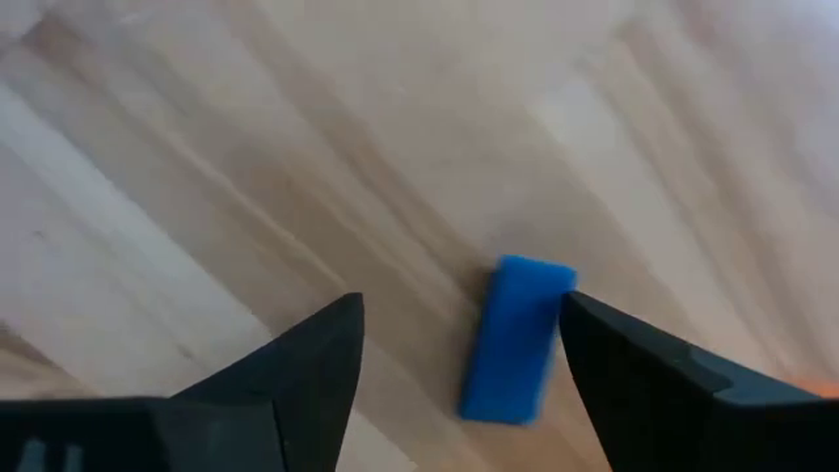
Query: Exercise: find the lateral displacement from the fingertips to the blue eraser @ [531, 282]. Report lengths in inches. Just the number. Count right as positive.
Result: +0.6
